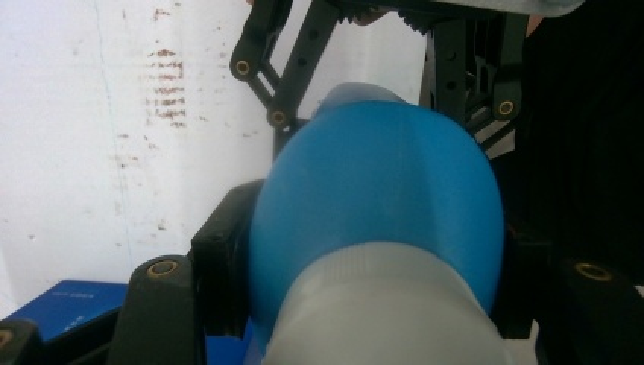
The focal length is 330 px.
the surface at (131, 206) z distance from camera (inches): 14
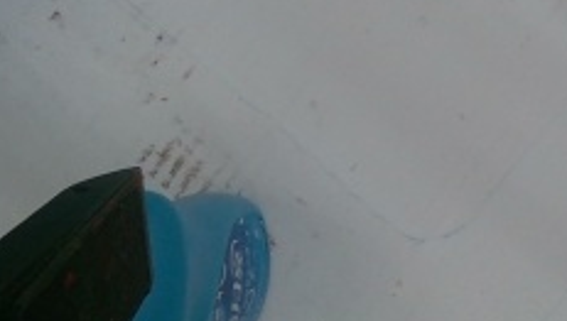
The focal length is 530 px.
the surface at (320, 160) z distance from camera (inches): 13
